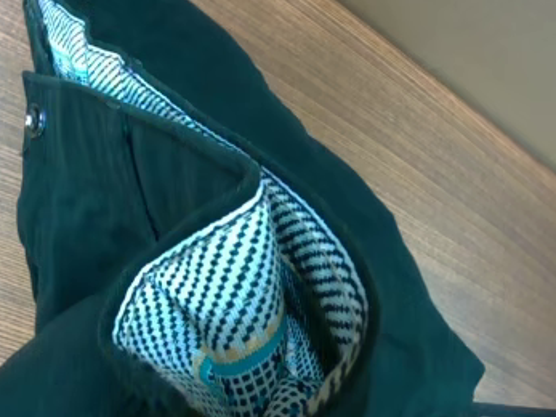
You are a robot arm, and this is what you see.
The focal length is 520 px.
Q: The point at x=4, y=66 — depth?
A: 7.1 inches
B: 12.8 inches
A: B
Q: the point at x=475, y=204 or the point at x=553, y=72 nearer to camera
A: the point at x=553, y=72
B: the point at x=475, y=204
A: A
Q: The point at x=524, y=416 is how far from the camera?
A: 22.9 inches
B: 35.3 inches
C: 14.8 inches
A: C
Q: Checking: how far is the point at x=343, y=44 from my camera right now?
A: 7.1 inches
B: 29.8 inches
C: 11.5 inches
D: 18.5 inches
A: D
